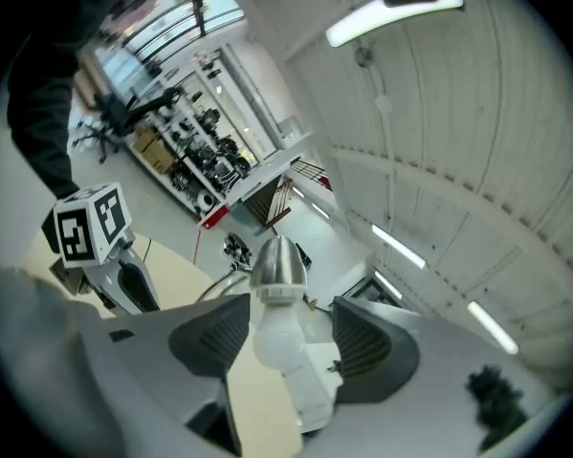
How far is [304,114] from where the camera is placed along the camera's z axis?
2233 millimetres

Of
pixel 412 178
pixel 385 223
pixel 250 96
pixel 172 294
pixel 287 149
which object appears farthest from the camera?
pixel 385 223

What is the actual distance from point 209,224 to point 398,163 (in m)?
3.083

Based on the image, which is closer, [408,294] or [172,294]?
[172,294]

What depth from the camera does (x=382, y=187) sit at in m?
2.269

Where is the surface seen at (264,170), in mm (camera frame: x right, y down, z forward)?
(-407, -1062, 2501)

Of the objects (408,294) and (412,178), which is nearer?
(412,178)

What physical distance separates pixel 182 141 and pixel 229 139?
665 mm

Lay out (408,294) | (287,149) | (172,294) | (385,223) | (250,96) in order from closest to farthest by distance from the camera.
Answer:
(172,294)
(250,96)
(287,149)
(385,223)
(408,294)

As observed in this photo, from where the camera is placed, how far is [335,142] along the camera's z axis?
101.39 inches

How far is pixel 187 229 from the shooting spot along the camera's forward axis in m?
1.896

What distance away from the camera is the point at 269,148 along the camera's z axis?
23.922 ft

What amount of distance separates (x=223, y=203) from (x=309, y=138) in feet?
6.669

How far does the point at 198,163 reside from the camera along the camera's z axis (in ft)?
6.033

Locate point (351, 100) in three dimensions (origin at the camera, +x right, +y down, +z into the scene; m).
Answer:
(0.894, -1.803, 1.493)

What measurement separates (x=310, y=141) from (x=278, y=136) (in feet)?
2.651

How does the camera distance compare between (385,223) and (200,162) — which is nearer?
(200,162)

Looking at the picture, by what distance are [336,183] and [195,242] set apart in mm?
3263

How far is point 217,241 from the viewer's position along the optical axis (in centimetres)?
247.6

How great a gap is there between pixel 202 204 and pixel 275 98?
7320 mm

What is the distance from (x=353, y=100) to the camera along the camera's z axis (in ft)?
4.808

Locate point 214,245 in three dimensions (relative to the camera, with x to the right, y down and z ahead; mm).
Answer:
(-1219, 279, 2316)

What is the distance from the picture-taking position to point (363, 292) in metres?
5.440
